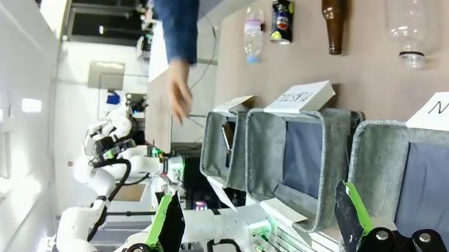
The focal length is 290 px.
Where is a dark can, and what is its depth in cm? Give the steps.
Position in the image: (282, 5)
Edge pixels: (272, 20), (292, 21)
Span in the image = sqrt((292 - 272)^2 + (21 - 20)^2) = 20 px
Physical span: about 5.1 cm
Depth = focal length * physical span / span in the image = 290 * 5.1 / 20 = 74.0 cm
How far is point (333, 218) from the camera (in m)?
0.492
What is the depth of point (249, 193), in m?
0.707
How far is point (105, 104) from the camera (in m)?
5.468
